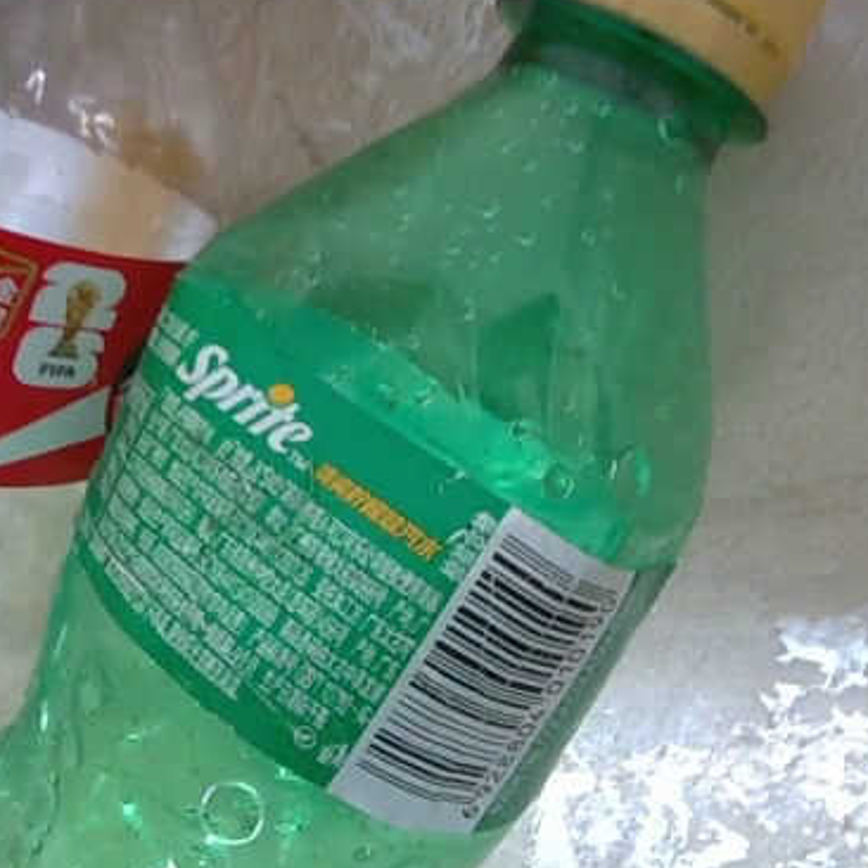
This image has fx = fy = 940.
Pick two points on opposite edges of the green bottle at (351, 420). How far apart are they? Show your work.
Physical size ≈ 5.8 cm
Edges: (155, 330), (672, 568)
Size in pixels = √((672 - 155)² + (568 - 330)²) = 569 px
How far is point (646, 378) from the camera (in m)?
0.09
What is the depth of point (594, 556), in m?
0.08
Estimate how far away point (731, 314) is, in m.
0.12
